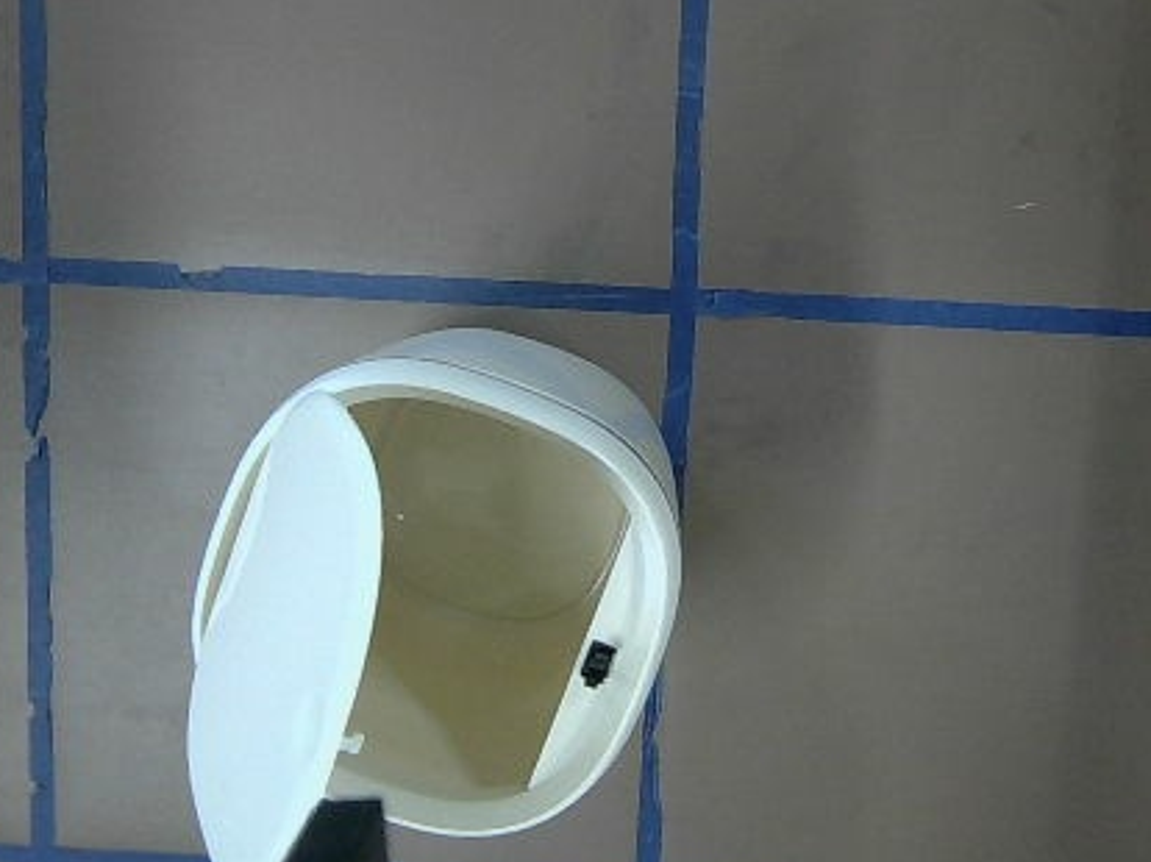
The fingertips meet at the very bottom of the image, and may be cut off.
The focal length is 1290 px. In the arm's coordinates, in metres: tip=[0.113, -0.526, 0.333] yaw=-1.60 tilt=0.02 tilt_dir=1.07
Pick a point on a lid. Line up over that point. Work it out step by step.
Lid: at (284, 643)
Where the gripper would land: (726, 432)
Offset right in the picture ≈ -0.110 m
Offset up in the picture ≈ -0.022 m
Picture right, in the arm's axes = (cos(yaw), sin(yaw)) = (cos(-1.60), sin(-1.60)) = (-0.029, -1.000)
Picture up, in the arm's axes = (-sin(yaw), cos(yaw)) = (1.000, -0.029)
Move = offset right × picture right + offset up × picture up = -0.110 × (-0.029, -1.000) + (-0.022) × (1.000, -0.029) = (-0.019, 0.111) m
Target = tip + move = (0.113, -0.526) + (-0.019, 0.111) = (0.094, -0.415) m
Length of the move = √((-0.019)² + 0.111²) = 0.113 m
Lined up before the move (within 0.02 m)? 0.113 ≥ 0.02, so no
